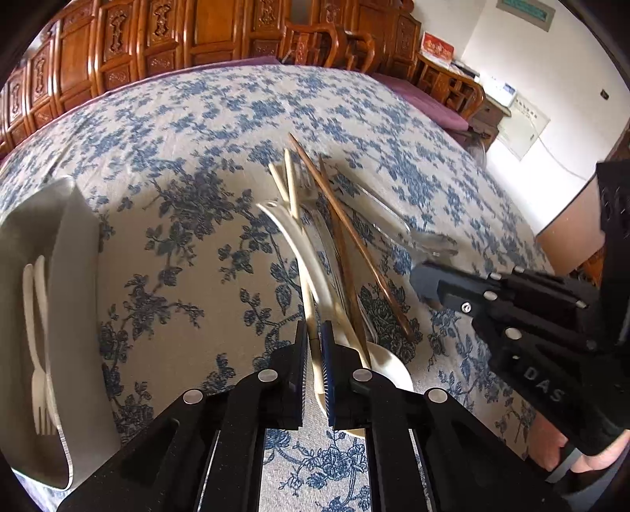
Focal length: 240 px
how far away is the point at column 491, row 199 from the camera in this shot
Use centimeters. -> 28.7 cm
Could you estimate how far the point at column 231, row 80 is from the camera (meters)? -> 0.330 m
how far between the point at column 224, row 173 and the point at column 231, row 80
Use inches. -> 12.0 in
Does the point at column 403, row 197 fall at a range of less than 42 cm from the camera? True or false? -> True
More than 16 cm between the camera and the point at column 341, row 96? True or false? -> True
